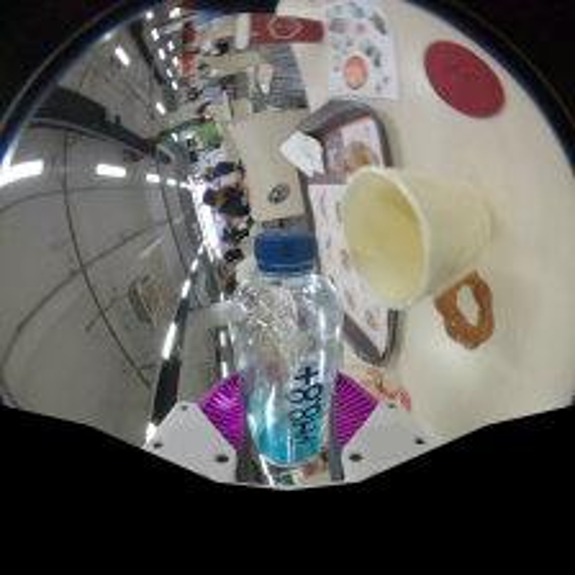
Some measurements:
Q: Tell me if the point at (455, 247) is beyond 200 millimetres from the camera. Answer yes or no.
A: No.
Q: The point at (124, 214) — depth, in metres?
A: Roughly 3.799 metres.
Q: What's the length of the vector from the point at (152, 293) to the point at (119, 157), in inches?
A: Somewhere around 141.3 inches.
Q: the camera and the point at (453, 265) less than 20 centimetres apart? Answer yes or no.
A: Yes.
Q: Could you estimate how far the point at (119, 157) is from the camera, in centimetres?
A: Somewhere near 346.4 centimetres.
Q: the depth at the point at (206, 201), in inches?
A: I'd say 89.2 inches.
